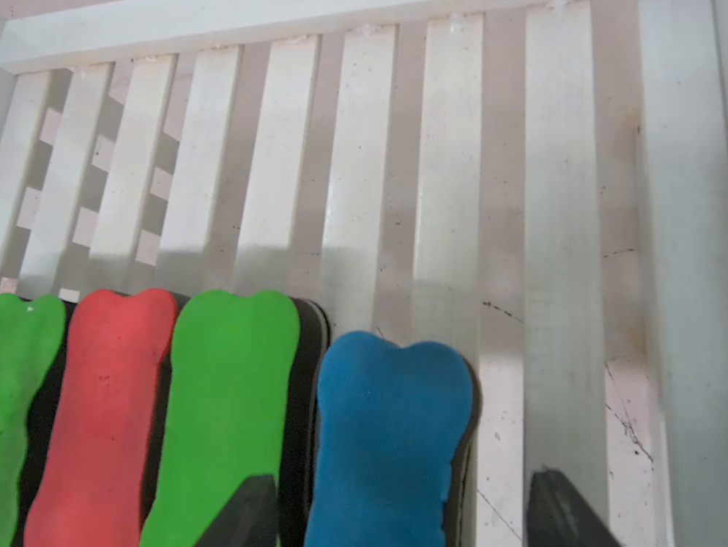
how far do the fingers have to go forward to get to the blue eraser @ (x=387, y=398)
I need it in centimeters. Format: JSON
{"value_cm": 2}
